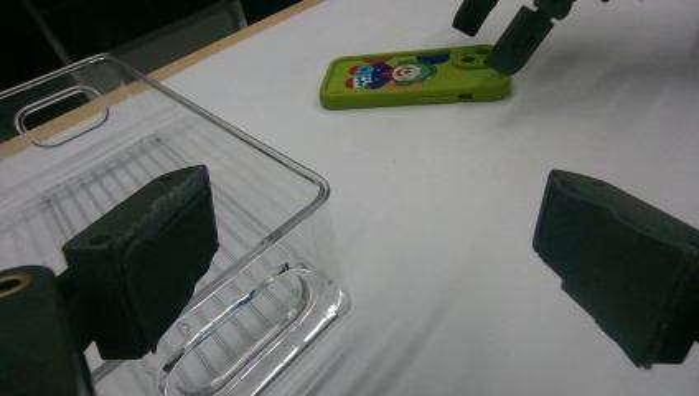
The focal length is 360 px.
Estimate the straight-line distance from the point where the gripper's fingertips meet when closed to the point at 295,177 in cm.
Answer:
3.8

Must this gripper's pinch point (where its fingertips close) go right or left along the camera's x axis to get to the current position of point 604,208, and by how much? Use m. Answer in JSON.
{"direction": "right", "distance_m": 0.042}

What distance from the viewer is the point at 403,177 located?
23.1 cm

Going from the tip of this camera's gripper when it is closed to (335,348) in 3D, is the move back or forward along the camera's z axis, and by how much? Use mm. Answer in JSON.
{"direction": "forward", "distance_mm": 47}

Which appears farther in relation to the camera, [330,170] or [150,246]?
[330,170]

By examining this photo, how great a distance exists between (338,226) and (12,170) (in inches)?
9.87

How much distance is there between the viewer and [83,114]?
14.95 inches

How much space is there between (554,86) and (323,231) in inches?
9.91

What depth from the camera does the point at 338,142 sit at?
269 millimetres

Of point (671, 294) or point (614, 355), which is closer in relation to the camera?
point (671, 294)

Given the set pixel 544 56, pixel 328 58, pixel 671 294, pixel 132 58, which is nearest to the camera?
pixel 671 294

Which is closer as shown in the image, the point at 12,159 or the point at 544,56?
the point at 12,159

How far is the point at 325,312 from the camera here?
0.535 ft

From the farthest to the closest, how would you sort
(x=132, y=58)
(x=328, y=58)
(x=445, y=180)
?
1. (x=132, y=58)
2. (x=328, y=58)
3. (x=445, y=180)

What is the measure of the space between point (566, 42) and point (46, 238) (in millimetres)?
450

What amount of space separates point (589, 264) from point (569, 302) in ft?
0.317

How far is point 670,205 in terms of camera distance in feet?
0.611

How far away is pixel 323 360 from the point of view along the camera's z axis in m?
0.156

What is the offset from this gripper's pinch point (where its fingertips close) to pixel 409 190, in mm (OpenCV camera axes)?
(28, -7, 111)

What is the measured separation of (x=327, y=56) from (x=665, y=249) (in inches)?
14.44

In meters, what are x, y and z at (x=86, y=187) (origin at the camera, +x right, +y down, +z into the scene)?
(-0.202, -0.008, 0.273)

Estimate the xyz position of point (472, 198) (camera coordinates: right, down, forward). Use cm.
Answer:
(7.2, 0.0, 21.0)

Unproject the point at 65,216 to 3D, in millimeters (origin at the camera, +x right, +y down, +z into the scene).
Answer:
(-201, 13, 250)

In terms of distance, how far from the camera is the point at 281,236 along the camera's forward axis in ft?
0.365

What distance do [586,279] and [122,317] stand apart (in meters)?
0.095

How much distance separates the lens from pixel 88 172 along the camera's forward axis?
287 millimetres

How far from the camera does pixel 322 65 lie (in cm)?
37.1
